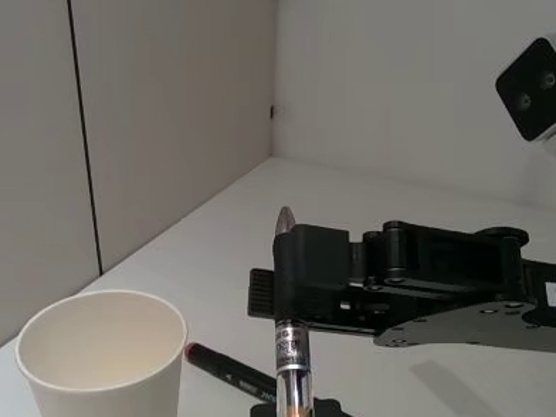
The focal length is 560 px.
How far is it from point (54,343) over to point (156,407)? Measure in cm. approx. 7.5 centimetres
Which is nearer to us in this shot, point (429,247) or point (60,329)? point (429,247)
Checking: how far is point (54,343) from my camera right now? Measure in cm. approx. 31.7 centimetres
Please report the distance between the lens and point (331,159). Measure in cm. approx. 86.2 centimetres
